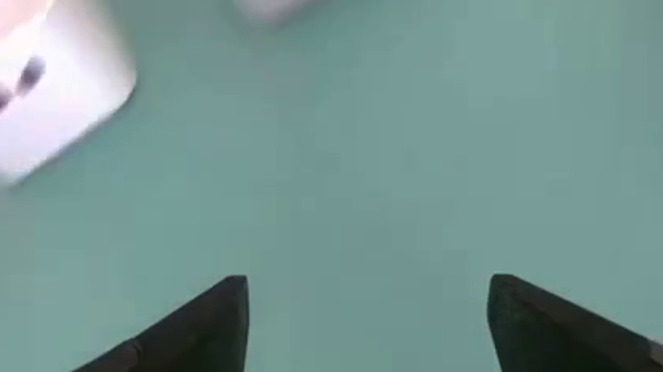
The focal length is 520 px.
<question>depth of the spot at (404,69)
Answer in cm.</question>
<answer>~27.2 cm</answer>
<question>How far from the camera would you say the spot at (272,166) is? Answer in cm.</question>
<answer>~27.2 cm</answer>
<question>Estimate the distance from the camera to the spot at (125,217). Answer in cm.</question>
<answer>~29.3 cm</answer>
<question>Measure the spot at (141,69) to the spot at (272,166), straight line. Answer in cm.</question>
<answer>~14.8 cm</answer>
